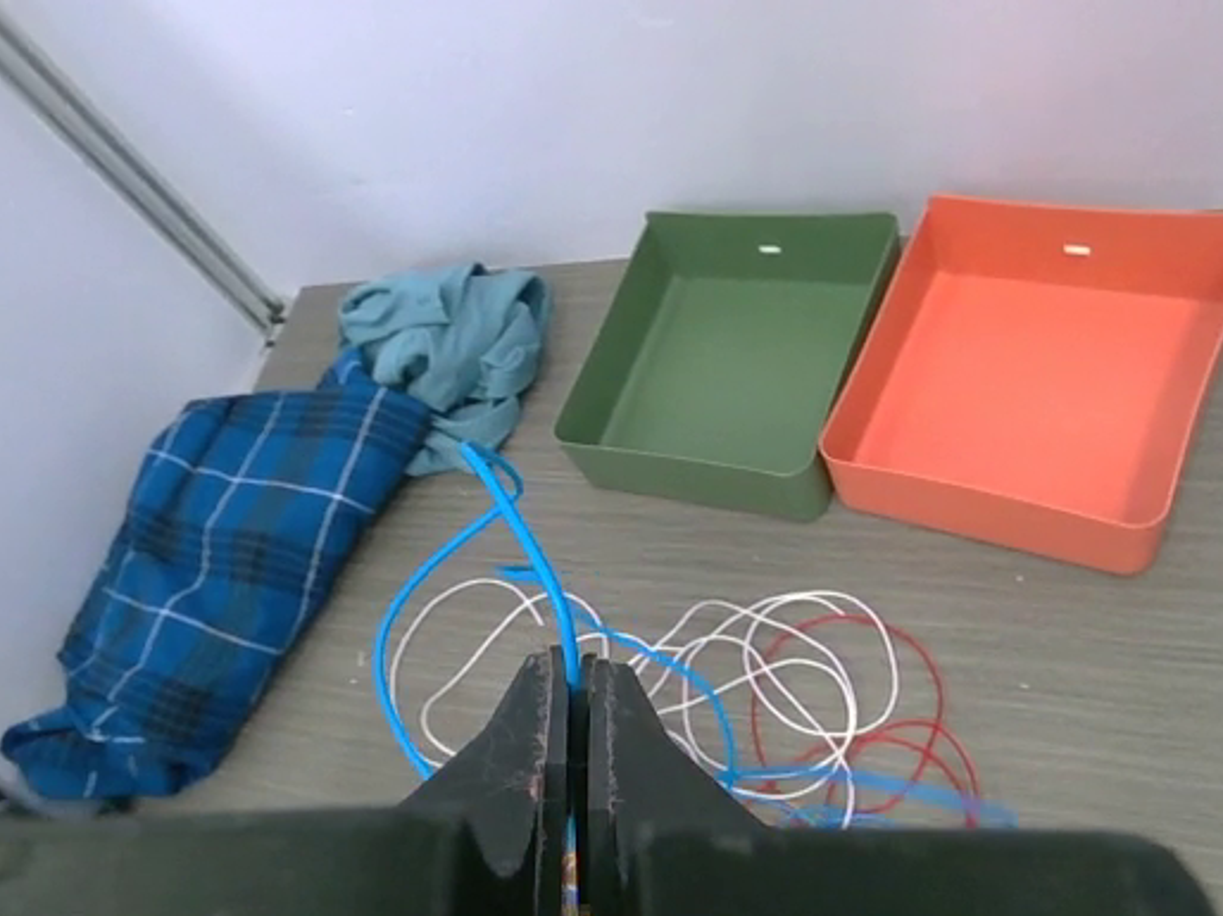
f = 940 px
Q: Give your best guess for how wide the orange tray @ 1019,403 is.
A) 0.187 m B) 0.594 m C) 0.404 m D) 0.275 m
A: A
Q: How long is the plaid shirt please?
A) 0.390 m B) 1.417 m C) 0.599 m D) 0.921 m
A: A
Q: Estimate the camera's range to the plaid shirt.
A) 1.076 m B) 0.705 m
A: B
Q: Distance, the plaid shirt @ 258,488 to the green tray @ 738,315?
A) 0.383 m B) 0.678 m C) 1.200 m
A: A
